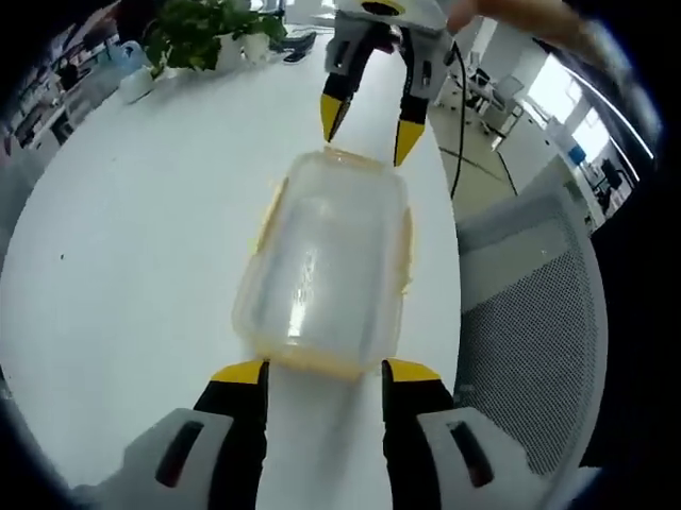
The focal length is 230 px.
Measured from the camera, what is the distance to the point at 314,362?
18.5 centimetres

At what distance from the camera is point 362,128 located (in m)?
0.34

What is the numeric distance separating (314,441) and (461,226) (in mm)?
319

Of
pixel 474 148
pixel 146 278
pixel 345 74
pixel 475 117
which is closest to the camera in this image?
pixel 345 74

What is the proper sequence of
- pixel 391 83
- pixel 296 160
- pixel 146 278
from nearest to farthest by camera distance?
pixel 146 278 < pixel 296 160 < pixel 391 83

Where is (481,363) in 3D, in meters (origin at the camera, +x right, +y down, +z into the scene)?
(0.177, 0.130, 0.209)

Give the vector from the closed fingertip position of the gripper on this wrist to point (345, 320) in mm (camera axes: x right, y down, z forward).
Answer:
(11, 9, 82)

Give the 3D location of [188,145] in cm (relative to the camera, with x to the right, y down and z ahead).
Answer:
(-23.1, -17.5, 26.7)

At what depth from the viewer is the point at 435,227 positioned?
276 millimetres

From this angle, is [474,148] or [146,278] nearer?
[146,278]

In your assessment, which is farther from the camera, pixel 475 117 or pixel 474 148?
pixel 475 117

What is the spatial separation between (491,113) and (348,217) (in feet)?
10.73

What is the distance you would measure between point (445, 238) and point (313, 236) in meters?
0.17

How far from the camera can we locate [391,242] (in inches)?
9.89

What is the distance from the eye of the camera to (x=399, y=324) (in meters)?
0.21

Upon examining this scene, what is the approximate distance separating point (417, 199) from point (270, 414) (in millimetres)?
308

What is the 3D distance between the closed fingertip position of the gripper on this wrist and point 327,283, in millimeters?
97

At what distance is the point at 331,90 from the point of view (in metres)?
0.16

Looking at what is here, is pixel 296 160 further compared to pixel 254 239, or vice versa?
pixel 296 160

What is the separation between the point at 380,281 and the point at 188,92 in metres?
0.58

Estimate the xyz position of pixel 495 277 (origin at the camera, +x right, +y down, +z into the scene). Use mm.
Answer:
(203, 27, 234)

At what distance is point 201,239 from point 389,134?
33.7 cm

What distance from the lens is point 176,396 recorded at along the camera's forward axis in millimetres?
142

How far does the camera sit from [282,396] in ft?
0.55

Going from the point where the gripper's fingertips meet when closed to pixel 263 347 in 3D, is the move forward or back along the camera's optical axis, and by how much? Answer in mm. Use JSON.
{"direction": "forward", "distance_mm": 58}

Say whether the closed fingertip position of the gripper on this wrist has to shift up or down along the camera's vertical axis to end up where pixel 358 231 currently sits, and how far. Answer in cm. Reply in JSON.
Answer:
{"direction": "up", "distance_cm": 7.9}

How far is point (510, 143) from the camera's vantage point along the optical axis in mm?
1830
